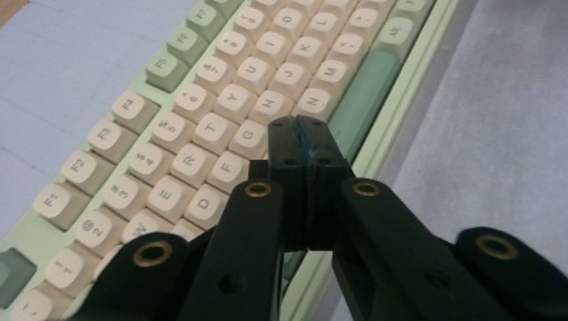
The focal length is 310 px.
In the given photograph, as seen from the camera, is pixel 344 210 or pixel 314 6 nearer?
pixel 344 210

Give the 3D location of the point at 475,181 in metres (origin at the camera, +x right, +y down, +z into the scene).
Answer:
(0.091, 0.010, 0.146)

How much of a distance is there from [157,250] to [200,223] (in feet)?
0.229

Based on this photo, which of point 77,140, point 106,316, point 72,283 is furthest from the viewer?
point 77,140

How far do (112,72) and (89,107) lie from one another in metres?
0.032

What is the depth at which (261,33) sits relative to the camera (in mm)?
171

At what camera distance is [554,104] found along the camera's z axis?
0.155 metres

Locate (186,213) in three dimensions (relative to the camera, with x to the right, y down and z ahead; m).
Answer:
(-0.043, 0.023, 0.134)

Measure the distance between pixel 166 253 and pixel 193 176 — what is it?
0.274 feet

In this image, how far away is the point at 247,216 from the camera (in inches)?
2.67

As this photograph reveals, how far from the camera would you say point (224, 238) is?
6.1cm

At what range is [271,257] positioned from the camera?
57 millimetres

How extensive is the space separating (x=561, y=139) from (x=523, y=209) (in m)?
0.042

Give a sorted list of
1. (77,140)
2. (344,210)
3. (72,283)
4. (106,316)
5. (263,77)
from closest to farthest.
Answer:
(106,316), (344,210), (72,283), (263,77), (77,140)

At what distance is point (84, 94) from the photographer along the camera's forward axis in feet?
0.724

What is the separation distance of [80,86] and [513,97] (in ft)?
0.914

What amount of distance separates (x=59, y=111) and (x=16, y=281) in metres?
0.132

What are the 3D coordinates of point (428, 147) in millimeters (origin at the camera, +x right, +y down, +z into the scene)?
(74, -6, 157)

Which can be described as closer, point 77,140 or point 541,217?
point 541,217

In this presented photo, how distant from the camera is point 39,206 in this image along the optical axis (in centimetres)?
13.8

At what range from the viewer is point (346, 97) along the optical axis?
14.8 centimetres

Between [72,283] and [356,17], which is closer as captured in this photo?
[72,283]

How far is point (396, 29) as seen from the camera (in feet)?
0.518
